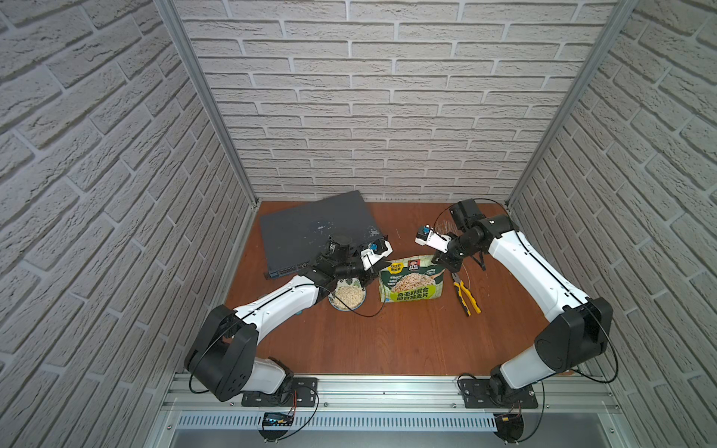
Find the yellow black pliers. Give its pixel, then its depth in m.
(459, 285), 0.954 m
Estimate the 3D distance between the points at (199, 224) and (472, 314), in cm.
94.2
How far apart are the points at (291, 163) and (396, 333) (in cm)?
77.4
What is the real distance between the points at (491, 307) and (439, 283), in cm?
21.7
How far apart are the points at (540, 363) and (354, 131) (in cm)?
87.8
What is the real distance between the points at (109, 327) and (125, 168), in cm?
34.5
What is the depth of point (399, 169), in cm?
113.9
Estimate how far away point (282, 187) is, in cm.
122.0
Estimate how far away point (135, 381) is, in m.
0.65
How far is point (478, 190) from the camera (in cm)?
122.6
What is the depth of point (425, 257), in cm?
80.2
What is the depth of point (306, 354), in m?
0.82
